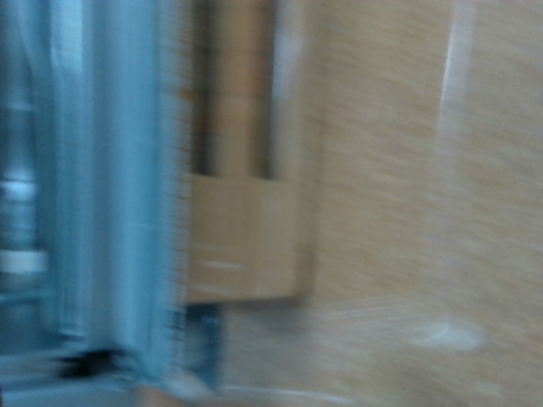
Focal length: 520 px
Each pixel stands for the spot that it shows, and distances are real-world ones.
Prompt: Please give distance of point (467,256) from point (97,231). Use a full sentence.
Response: The distance separating point (467,256) and point (97,231) is roughly 0.111 metres.

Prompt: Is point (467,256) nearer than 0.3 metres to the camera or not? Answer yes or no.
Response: Yes.

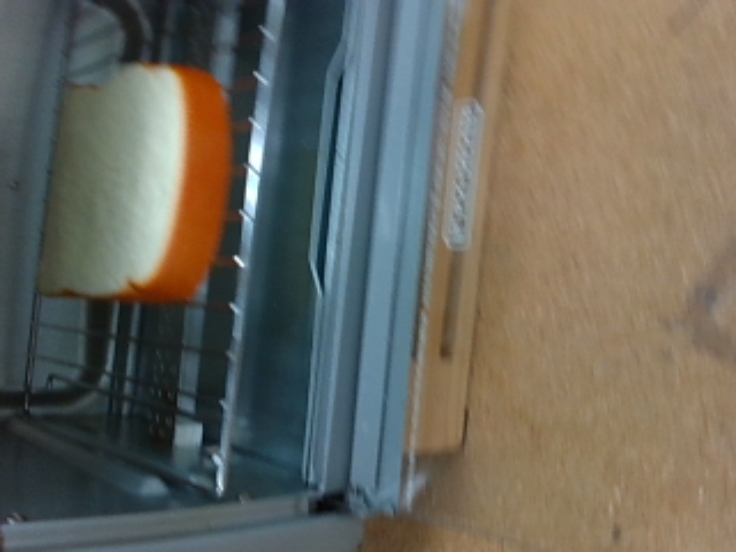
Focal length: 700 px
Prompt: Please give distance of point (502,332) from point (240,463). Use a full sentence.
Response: The distance separating point (502,332) and point (240,463) is roughly 0.138 metres.

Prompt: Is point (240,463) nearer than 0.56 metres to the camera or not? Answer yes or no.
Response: Yes.

